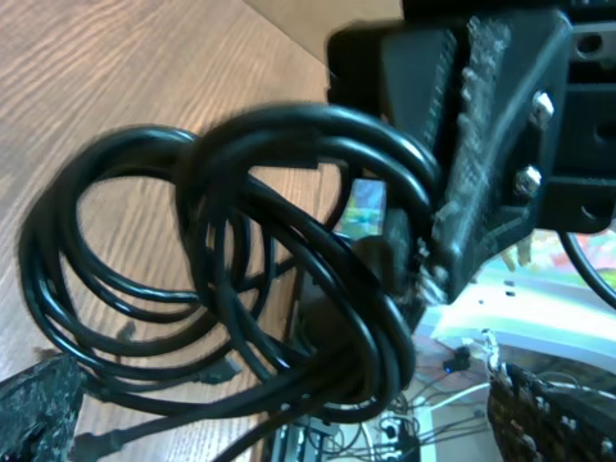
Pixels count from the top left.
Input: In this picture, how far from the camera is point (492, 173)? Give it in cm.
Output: That's 9.1cm.
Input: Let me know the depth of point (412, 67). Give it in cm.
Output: Depth: 11.2cm.
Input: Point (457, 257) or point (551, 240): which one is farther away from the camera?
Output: It's point (551, 240).
